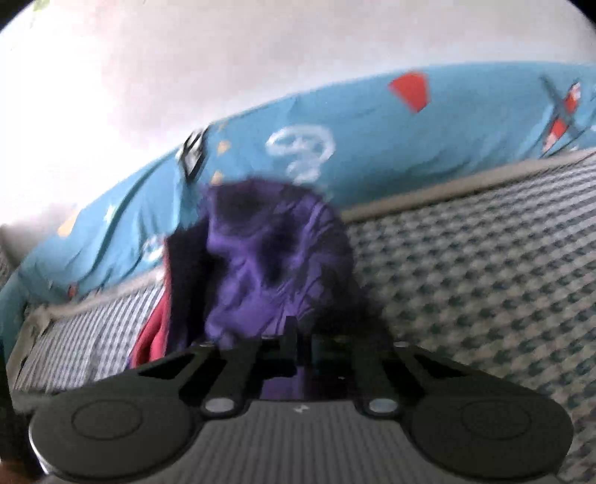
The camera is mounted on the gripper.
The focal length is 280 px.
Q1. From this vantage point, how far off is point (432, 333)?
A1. 19.4 cm.

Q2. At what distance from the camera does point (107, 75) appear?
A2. 32.1 cm.

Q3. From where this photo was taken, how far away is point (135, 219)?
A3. 40.1 cm.

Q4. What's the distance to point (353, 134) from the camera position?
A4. 31.3 cm.

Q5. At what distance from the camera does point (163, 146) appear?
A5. 41.6 cm.

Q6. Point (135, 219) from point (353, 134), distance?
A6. 36.3 cm.

